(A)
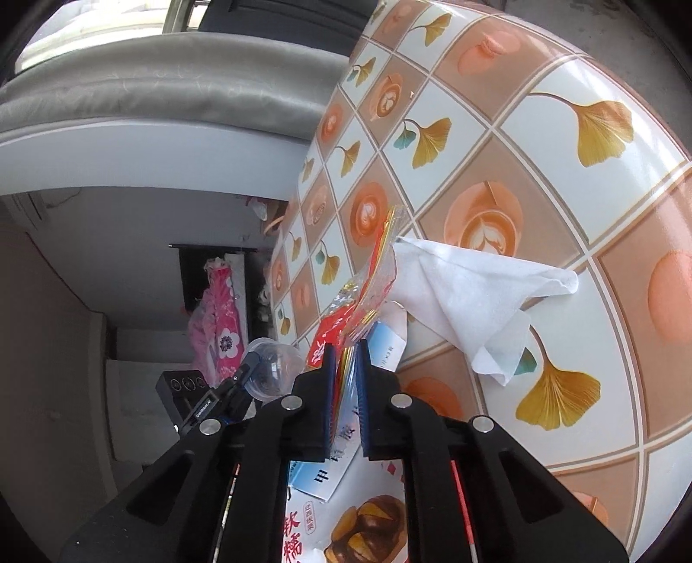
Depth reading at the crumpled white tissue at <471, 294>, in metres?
Around 0.129 m.
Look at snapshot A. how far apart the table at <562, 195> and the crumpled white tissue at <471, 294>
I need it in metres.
It comes to 0.074 m.
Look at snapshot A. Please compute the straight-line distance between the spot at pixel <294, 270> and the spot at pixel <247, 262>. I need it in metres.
Roughly 2.139 m in a straight line.
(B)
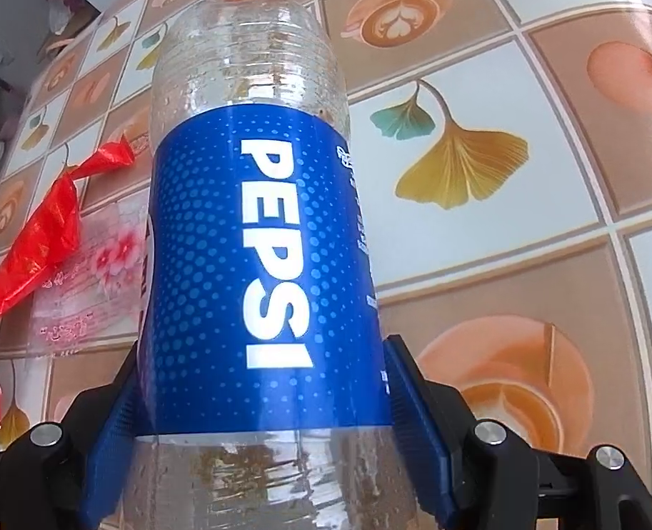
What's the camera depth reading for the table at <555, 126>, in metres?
Estimated at 0.142 m.
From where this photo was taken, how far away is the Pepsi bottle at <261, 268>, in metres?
About 0.087 m from the camera.
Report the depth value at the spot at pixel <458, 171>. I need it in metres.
Estimated at 0.157 m.
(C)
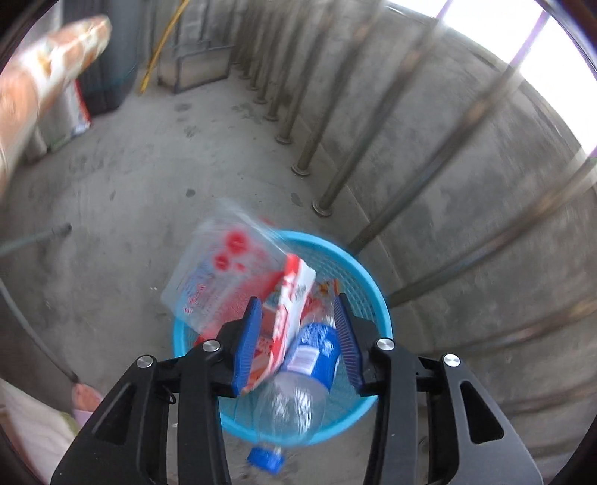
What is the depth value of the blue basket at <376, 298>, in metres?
0.276 m or so.
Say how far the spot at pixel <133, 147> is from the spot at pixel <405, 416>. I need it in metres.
Somewhere around 0.837 m.
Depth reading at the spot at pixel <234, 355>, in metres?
It's 0.076 m away.
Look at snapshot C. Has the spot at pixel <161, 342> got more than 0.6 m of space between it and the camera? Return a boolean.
false
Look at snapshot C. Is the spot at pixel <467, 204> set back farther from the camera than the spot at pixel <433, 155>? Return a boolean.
true
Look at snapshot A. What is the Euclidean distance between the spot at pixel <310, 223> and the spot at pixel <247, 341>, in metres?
I'd say 1.875 m.
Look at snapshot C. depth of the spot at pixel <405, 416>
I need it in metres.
I'd estimate 0.044 m.
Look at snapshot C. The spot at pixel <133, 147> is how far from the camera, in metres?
The spot at pixel <133, 147> sits about 0.551 m away.
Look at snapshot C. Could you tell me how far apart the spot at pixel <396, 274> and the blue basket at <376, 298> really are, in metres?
Close to 0.351 m.
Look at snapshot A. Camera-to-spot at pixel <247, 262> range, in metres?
The depth is 2.395 m.
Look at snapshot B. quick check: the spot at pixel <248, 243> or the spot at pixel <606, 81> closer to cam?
The spot at pixel <248, 243>.
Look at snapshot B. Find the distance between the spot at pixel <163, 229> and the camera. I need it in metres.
Estimated at 0.096 m.
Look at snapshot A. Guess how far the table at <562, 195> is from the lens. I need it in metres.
Depth: 0.091 m.
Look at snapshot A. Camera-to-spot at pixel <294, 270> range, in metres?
Looks like 0.430 m.
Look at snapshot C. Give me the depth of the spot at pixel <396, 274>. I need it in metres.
The depth is 0.581 m.
